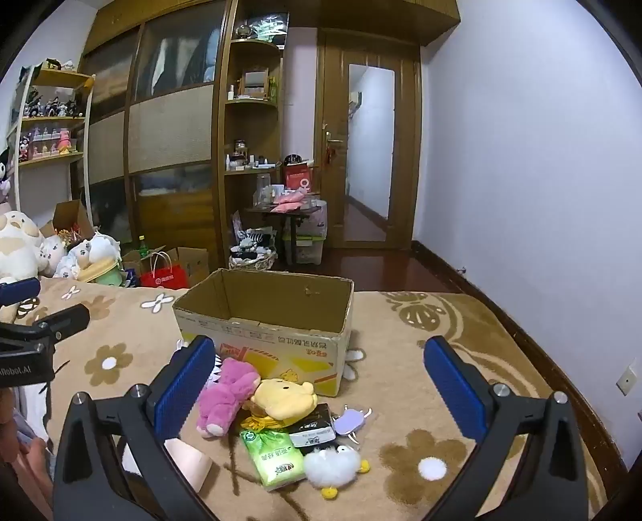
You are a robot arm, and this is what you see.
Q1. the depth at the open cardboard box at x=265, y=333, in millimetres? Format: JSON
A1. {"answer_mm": 279}

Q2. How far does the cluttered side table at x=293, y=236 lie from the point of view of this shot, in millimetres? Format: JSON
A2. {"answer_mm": 1463}

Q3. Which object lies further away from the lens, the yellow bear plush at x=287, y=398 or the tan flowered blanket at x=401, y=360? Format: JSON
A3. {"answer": "tan flowered blanket"}

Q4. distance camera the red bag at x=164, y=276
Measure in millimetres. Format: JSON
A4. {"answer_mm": 995}

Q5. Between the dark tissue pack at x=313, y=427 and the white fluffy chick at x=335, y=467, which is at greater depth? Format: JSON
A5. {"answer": "dark tissue pack"}

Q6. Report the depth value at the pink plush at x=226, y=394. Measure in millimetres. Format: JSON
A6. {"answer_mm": 250}

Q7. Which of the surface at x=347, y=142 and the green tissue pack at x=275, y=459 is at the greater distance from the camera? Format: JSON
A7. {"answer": "surface at x=347, y=142"}

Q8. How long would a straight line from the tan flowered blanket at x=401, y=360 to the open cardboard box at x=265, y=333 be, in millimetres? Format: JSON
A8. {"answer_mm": 227}

